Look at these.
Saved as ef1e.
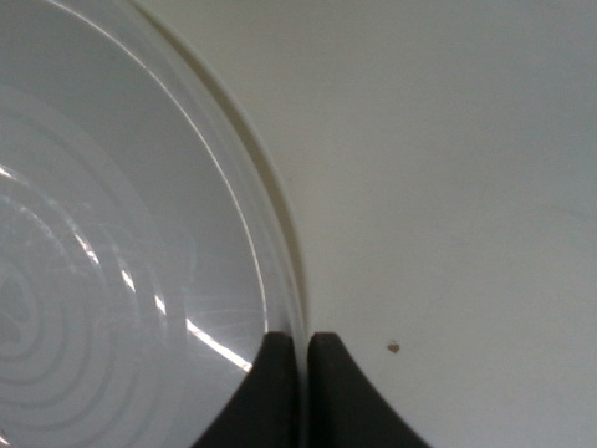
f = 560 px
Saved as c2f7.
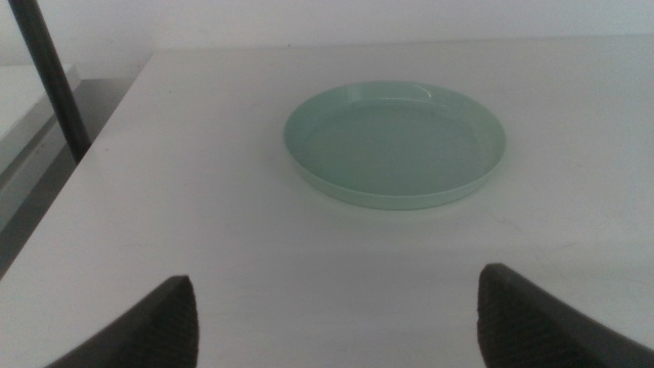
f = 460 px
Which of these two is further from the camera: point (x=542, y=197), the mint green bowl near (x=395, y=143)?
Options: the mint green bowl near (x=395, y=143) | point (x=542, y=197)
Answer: the mint green bowl near (x=395, y=143)
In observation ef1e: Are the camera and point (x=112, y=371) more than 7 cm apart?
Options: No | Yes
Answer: Yes
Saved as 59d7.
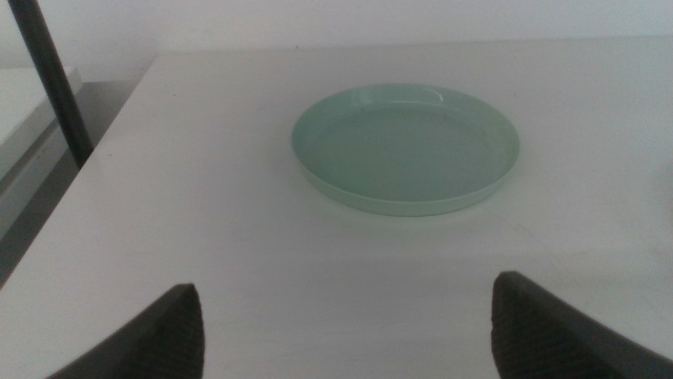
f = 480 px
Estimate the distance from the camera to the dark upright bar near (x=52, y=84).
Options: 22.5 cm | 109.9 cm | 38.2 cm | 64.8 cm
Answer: 38.2 cm
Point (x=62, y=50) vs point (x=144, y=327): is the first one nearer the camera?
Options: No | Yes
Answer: No
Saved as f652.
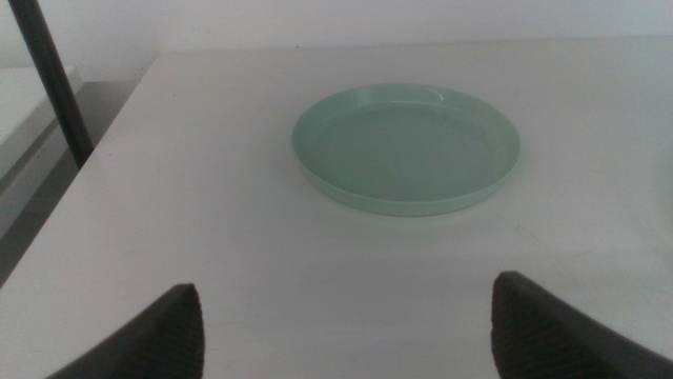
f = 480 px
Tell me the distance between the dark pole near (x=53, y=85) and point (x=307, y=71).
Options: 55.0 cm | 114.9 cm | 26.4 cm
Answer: 26.4 cm
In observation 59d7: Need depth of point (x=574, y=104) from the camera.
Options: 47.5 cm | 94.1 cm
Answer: 47.5 cm
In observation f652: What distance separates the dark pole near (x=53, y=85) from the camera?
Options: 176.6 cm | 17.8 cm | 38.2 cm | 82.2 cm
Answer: 38.2 cm
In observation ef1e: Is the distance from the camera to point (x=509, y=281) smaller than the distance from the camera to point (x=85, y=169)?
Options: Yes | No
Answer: No
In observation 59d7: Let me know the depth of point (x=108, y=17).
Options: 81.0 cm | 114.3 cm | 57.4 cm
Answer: 57.4 cm
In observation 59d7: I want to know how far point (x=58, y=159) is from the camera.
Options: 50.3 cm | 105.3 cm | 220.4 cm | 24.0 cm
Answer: 50.3 cm
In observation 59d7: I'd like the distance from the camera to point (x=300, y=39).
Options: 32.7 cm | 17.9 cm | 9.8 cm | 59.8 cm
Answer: 59.8 cm
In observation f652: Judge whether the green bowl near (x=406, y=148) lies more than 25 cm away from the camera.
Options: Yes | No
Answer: Yes
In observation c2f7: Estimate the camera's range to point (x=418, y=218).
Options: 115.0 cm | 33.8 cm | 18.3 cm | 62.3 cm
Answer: 33.8 cm
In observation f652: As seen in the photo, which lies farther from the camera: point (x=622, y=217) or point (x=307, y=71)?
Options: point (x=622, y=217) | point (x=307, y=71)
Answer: point (x=307, y=71)
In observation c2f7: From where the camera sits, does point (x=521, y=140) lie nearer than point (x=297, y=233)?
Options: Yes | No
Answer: No
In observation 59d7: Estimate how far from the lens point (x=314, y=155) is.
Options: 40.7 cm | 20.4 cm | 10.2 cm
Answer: 40.7 cm
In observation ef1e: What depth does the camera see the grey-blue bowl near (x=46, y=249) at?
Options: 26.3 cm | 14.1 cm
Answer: 14.1 cm
